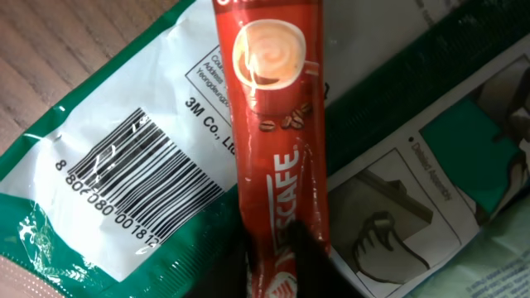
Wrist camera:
Suppose the barcode gets carried past the slim red foil coffee sachet seen at <269, 29> to its far side. Would it go right or left across the image?
Right.
If x increases rightward in the image, is the image x of the slim red foil coffee sachet seen at <269, 29> minus the image x of the barcode positive or negative?
Positive.
Ranked by vertical place in the image, with rank 1 nearest the top edge, which of the barcode or the slim red foil coffee sachet seen at <269, 29> has the higher-numbered rank?
The barcode.
